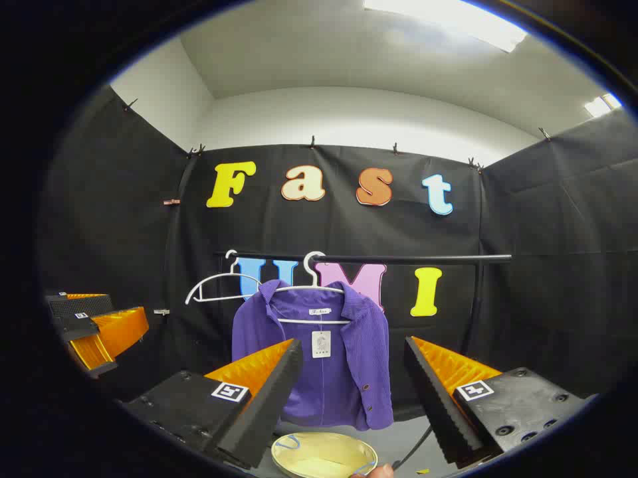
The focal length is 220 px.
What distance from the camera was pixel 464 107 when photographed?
4.524 feet

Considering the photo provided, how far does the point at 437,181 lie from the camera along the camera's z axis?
1064 mm

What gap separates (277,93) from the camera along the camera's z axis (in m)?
1.551

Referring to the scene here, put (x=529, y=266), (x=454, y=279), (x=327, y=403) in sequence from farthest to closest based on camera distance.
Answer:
(x=454, y=279) > (x=529, y=266) > (x=327, y=403)

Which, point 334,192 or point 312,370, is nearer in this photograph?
point 312,370

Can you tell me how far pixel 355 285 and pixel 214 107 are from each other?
2105 millimetres

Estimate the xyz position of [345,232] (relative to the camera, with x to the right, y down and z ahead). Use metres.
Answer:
(0.129, -0.036, 1.046)

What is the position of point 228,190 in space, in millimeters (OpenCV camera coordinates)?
(-513, -305, 1089)

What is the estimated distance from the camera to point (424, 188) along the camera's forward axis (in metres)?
1.062

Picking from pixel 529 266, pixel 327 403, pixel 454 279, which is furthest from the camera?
pixel 454 279

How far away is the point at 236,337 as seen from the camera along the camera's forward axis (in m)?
0.432

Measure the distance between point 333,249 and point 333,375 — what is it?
0.677 meters

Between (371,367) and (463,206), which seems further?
(463,206)

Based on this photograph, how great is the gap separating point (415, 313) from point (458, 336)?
0.383 m

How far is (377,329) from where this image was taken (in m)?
0.489

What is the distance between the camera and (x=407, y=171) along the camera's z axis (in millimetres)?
1080

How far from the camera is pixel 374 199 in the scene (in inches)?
41.79

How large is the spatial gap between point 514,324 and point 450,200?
89.2 centimetres

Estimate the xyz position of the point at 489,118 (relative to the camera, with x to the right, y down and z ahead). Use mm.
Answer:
(1713, -1505, 1352)

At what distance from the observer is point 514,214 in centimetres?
79.4

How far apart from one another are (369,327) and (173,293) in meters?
1.135

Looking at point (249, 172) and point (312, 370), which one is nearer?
point (312, 370)

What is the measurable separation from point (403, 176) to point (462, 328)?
1.093 meters
